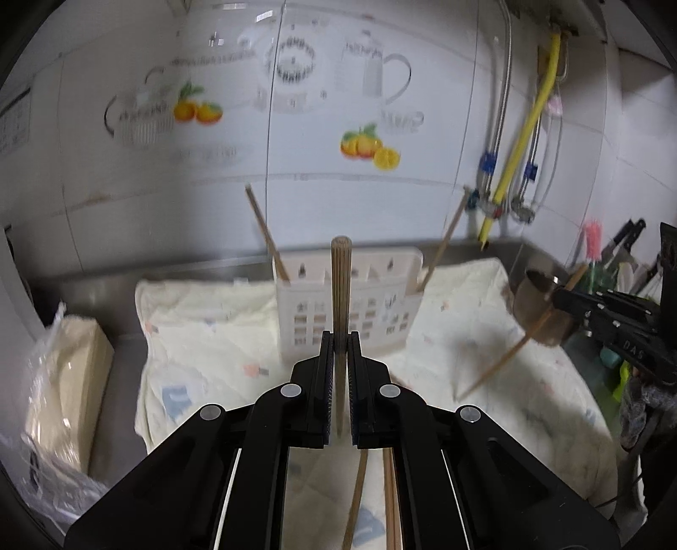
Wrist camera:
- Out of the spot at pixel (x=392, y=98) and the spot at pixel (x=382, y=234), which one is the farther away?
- The spot at pixel (x=382, y=234).
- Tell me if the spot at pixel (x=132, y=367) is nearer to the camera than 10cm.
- No.
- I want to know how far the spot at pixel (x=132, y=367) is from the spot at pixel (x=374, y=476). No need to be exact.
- 36cm.
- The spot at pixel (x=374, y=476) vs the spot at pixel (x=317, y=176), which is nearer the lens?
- The spot at pixel (x=374, y=476).
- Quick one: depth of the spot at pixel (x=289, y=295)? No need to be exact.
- 27cm.
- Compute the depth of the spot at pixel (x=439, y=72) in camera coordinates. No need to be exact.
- 30cm.
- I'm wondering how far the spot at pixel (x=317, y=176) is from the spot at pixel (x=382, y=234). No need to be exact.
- 16cm.
